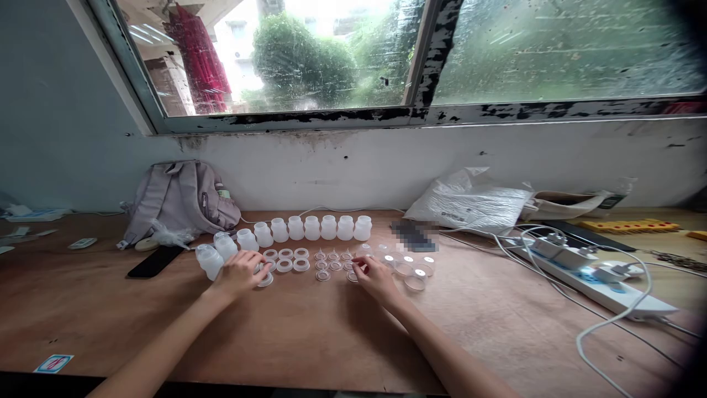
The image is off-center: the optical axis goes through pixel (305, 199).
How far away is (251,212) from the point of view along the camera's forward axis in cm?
81.7

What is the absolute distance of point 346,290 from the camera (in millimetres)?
401

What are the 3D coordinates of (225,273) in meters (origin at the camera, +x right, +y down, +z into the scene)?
(-0.154, 0.189, 0.338)

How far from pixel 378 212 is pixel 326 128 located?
0.487 meters

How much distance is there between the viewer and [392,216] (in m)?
0.701

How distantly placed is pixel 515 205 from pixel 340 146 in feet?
1.965

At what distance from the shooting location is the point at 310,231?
1.832 feet

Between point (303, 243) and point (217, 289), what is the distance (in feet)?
0.960

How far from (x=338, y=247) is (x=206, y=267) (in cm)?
35.5

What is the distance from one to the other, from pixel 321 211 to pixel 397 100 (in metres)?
0.568

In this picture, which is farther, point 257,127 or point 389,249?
point 257,127

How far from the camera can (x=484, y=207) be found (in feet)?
1.863

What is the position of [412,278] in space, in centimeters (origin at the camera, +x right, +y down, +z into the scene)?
(25.8, 25.0, 41.9)

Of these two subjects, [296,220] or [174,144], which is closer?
[296,220]

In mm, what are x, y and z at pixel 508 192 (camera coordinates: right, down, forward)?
(702, -31, 606)

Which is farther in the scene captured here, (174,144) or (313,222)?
(174,144)

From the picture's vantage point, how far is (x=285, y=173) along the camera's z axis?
687 millimetres

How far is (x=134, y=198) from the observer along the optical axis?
0.635m

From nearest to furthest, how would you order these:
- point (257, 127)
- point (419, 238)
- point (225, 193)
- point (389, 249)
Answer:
1. point (389, 249)
2. point (419, 238)
3. point (257, 127)
4. point (225, 193)

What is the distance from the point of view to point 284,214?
2.610 feet

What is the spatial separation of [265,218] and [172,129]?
22.32 inches

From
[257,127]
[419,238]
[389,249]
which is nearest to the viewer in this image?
[389,249]

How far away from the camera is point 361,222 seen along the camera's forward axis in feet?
1.711
